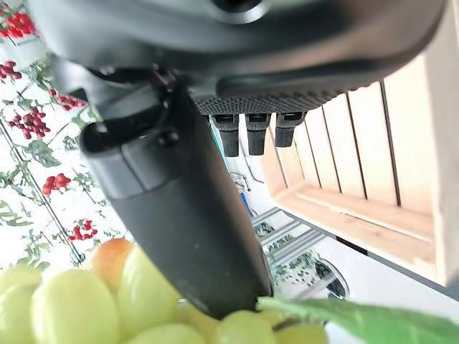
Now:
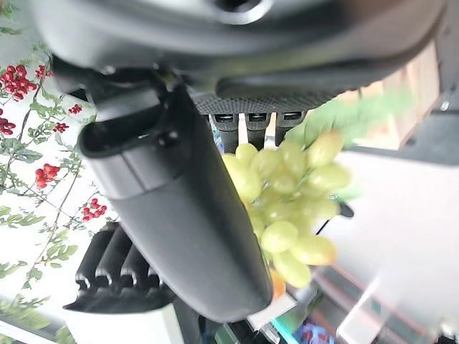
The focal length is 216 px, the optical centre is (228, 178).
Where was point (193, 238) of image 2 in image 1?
moved
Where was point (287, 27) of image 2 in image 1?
on the gripper
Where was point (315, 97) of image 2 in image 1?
on the gripper
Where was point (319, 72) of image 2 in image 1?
on the gripper
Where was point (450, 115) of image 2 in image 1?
out of view
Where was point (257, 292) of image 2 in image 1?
on the gripper
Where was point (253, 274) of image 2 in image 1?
on the gripper
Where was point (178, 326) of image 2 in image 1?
out of view
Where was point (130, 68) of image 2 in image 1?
on the gripper
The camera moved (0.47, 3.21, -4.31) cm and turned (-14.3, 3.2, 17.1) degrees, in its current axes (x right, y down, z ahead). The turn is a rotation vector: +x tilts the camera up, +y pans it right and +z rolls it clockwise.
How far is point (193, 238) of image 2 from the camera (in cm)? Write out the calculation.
Same point in image 1: it moved, so can't triangulate
Estimated depth ≈ 6.8 cm
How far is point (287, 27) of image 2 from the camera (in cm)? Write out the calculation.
Same point in image 1: it moves with the camera, so can't triangulate
Estimated depth ≈ 4.3 cm
